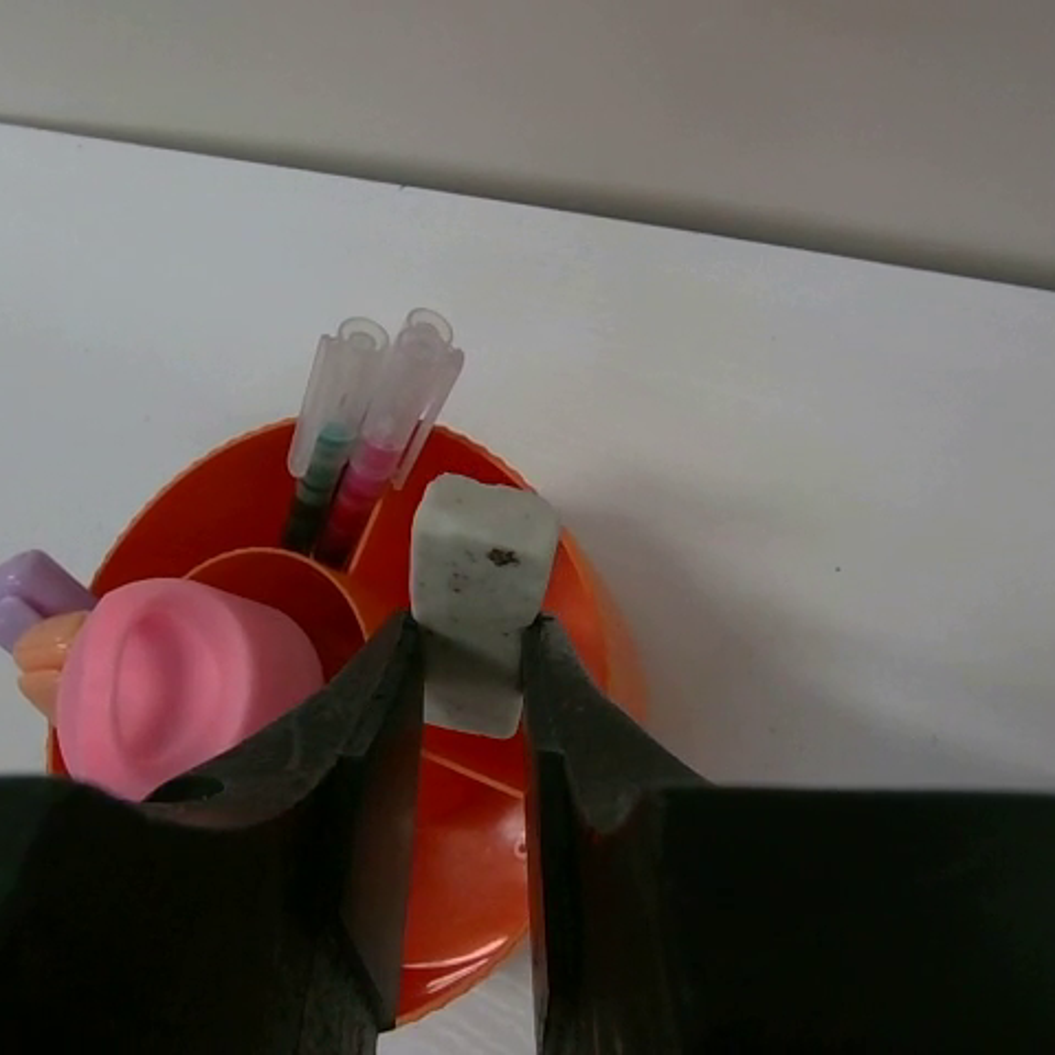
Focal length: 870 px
Would a 0.3 inches slot accommodate the small white eraser near column 484, row 539 widthwise? (Y/N)
=> N.
Tell me: the pink glue-stick near column 183, row 669 or the small white eraser near column 484, row 539, which is nearer the camera?
=> The small white eraser.
